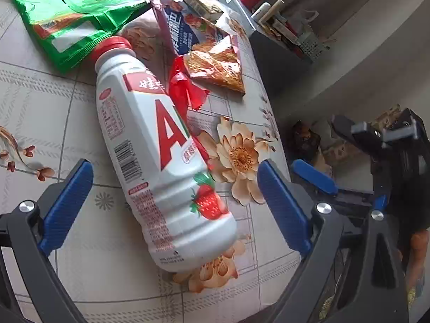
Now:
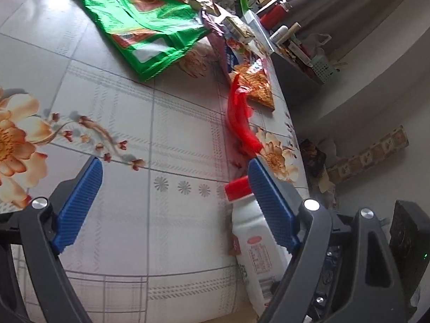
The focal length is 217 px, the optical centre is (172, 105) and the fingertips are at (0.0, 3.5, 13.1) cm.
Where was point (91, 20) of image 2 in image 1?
[18, 14]
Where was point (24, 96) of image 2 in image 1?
out of view
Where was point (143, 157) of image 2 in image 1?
[51, 165]
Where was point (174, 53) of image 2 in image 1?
[101, 36]
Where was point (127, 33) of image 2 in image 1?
[49, 21]
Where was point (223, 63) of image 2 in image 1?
[170, 42]
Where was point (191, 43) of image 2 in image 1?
[123, 22]
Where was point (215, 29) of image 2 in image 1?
[154, 2]
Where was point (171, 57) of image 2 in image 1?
[96, 41]
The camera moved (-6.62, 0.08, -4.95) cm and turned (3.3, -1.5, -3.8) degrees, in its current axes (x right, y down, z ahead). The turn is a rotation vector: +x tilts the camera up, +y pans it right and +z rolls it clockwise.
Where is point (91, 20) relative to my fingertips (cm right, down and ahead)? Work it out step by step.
In image 1: (18, 14)
Lens distortion: too large to triangulate
Depth by eye ≈ 25.6 cm
Right of the camera ≈ -10.7 cm
Down from the camera ≈ -11.0 cm
From the fingertips = (right, down, depth) - fingertips = (-10.7, -11.0, 25.6) - (0.0, 3.5, 13.1) = (-10.7, -14.5, 12.5) cm
Is that point where the fingertips would close? no
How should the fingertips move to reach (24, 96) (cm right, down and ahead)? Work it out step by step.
In image 1: out of view, so can't triangulate
Depth by eye ≈ 16.0 cm
Right of the camera ≈ -13.2 cm
Down from the camera ≈ -0.8 cm
From the fingertips = (right, down, depth) - fingertips = (-13.2, -0.8, 16.0) - (0.0, 3.5, 13.1) = (-13.2, -4.3, 2.9) cm
Is that point where the fingertips would close? no
